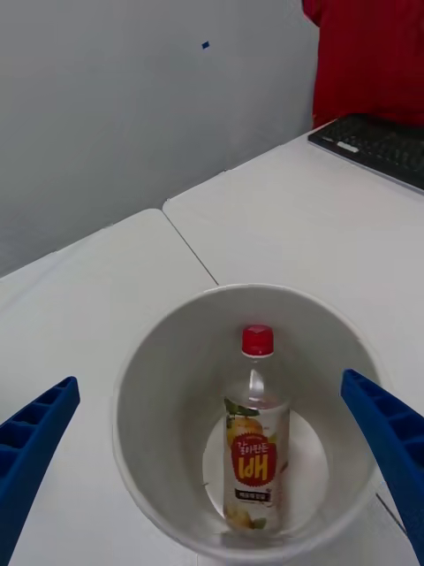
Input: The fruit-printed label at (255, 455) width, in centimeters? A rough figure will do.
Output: roughly 6 cm
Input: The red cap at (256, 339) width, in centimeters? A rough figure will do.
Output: roughly 3 cm
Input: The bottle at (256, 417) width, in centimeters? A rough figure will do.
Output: roughly 6 cm
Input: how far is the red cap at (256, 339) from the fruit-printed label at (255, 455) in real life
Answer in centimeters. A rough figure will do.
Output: roughly 11 cm
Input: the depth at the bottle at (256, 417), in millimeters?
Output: roughly 329 mm
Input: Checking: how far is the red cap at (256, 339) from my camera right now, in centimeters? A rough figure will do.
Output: roughly 34 cm
